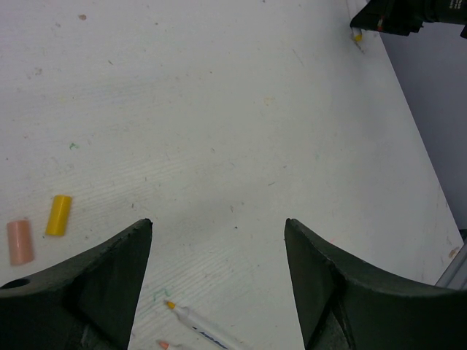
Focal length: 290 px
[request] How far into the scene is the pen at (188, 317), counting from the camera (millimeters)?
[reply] about 256 mm
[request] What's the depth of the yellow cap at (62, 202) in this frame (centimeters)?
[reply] about 21.8 cm
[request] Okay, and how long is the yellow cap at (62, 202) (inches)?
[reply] about 1.2 in
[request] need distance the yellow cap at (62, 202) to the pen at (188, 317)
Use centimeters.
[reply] about 14.6 cm
